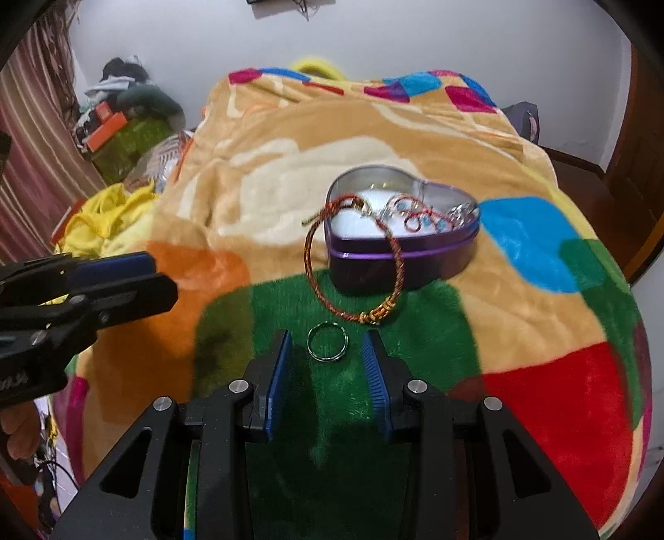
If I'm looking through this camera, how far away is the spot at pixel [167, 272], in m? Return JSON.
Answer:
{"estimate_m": 0.166}
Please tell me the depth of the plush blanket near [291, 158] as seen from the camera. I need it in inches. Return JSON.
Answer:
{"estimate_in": 10.1}
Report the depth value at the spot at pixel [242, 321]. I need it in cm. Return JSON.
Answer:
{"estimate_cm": 14.6}
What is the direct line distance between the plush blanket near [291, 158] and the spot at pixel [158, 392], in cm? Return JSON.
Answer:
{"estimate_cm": 24.6}
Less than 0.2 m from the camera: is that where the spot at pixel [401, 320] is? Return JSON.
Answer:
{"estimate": true}
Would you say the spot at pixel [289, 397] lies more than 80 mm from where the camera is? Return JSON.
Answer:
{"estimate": true}
